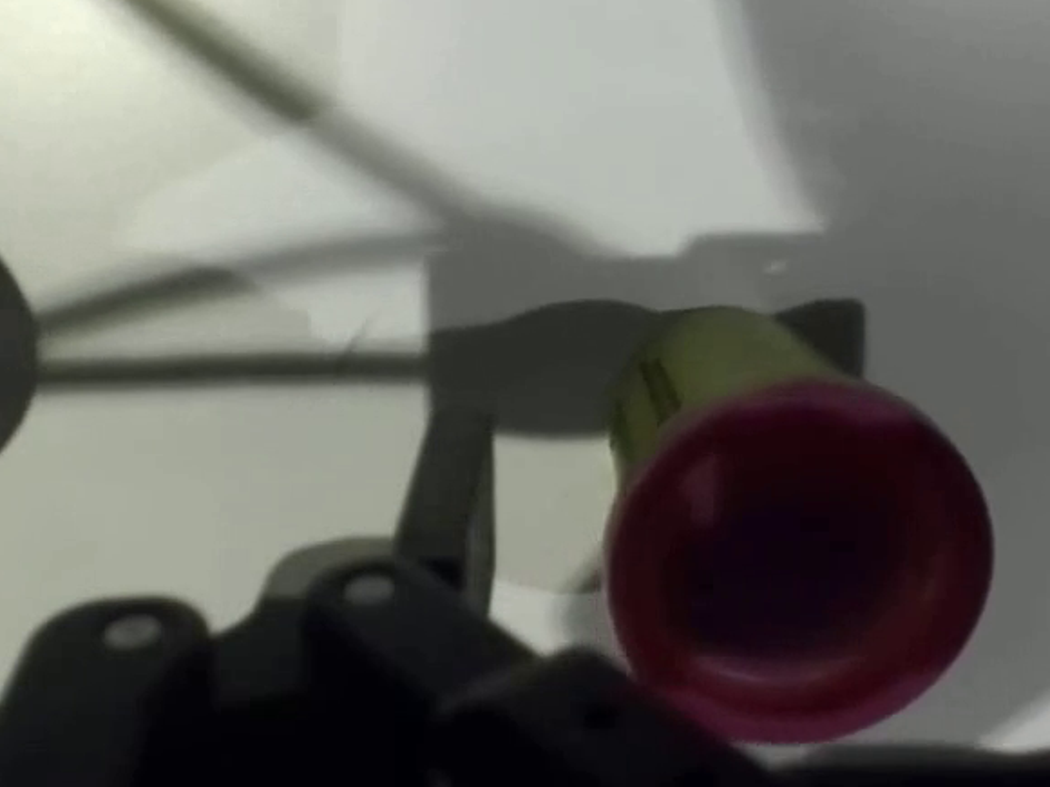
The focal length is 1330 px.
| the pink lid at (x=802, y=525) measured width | 5.0cm. |
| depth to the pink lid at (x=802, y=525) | 17.5cm. |
